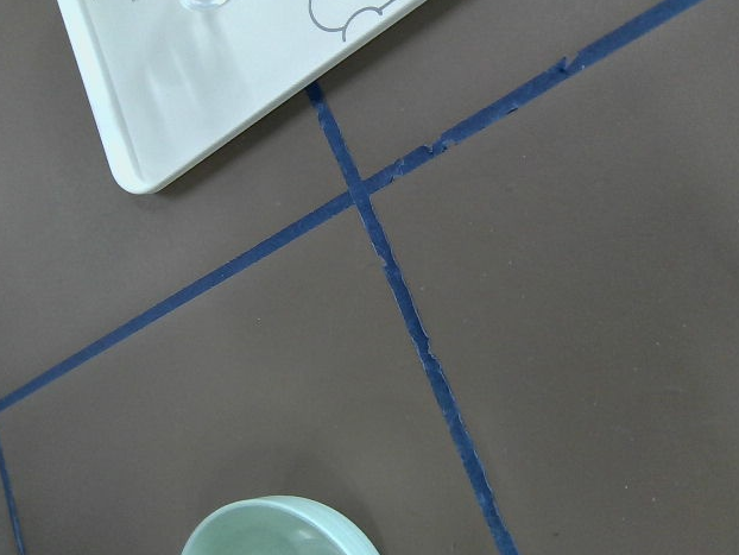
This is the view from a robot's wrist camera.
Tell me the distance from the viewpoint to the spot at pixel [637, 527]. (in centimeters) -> 26.5
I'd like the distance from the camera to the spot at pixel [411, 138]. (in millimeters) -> 318
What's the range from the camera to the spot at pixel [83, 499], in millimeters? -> 429
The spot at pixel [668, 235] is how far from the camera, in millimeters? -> 262
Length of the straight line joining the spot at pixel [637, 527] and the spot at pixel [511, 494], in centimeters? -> 6.0
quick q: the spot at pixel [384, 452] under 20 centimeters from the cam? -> no
